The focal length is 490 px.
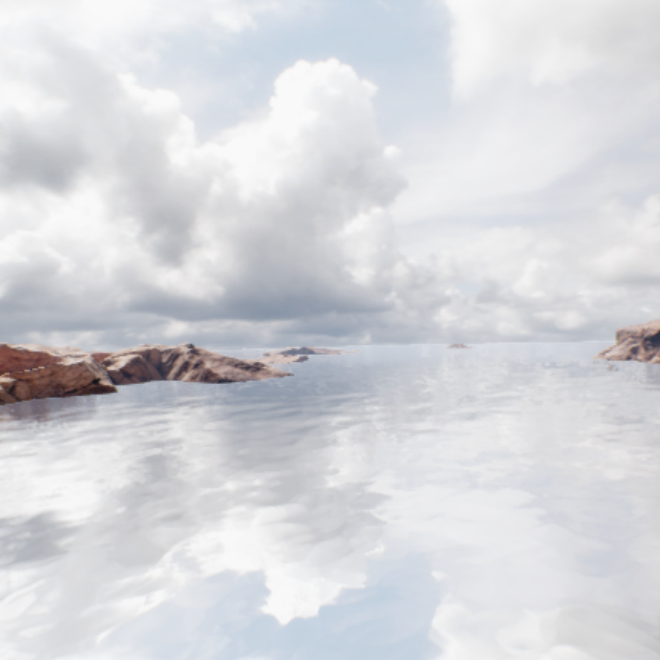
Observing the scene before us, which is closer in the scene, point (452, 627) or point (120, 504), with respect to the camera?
point (452, 627)

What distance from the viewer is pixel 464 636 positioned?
18.4 meters

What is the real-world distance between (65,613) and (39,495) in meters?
20.7

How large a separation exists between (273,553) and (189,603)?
5824 millimetres

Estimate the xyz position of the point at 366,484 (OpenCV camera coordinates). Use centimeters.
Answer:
(291, 1262, 3842)

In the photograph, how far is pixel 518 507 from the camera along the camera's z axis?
105 ft

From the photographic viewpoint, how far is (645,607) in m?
19.9

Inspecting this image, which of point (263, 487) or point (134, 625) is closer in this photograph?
point (134, 625)

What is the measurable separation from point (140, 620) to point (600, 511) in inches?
1094

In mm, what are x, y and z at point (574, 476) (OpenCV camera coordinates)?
(19769, 12108, 38398)

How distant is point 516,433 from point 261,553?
3866cm

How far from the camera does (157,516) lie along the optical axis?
32922mm

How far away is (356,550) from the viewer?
2641cm

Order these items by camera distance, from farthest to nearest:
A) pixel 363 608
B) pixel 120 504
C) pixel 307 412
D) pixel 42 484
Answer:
pixel 307 412
pixel 42 484
pixel 120 504
pixel 363 608

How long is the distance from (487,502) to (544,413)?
40.1 metres

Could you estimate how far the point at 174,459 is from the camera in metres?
48.6

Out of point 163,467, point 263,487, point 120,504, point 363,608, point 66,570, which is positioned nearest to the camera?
point 363,608

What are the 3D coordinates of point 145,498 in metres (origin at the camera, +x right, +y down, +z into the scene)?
(-14.04, 13.07, 36.92)

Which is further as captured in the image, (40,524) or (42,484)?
(42,484)

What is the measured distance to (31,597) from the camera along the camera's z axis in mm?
22731

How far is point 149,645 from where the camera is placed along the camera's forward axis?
61.4 feet

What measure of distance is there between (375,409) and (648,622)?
193 ft

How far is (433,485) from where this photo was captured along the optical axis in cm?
3739
